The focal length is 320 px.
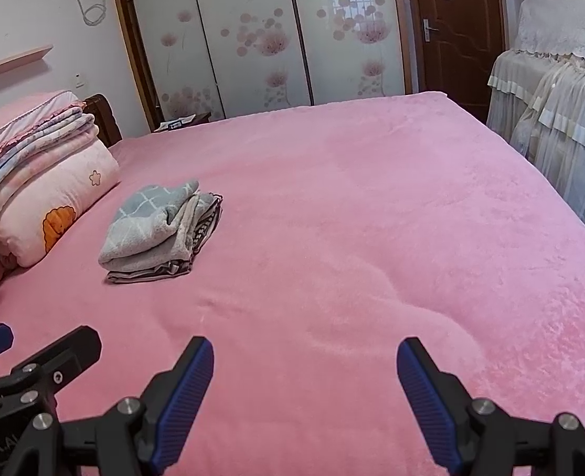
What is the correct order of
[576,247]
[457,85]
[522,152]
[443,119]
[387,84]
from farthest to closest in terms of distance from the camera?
[457,85] > [387,84] > [522,152] > [443,119] > [576,247]

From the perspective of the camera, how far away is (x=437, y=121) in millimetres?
1035

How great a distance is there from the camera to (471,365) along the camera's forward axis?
324 mm

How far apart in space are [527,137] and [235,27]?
6.624ft

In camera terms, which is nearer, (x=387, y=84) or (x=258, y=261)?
(x=258, y=261)

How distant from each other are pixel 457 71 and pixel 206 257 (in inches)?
113.37

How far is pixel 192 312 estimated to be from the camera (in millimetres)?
489

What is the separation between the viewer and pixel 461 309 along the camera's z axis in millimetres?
393

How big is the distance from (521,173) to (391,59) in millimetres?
1687

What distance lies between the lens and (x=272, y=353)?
395 millimetres

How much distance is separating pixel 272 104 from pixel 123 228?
1.932 meters

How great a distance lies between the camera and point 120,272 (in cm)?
62.4

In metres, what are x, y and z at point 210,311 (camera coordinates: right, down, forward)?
(-0.130, 0.114, 0.484)

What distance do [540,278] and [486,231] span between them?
14.4 cm

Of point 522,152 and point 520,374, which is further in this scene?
point 522,152

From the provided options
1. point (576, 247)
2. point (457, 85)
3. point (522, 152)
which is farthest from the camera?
point (457, 85)

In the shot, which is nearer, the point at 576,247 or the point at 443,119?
the point at 576,247

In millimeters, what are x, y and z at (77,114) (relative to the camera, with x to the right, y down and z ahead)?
(-836, -489, 970)

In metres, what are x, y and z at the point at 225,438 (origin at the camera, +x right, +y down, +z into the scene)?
(-0.078, 0.225, 0.305)

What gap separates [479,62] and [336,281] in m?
2.946

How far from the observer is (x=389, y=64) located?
1.953 metres

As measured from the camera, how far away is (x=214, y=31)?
198.8 centimetres

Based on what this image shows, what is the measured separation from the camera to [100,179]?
42.96 inches
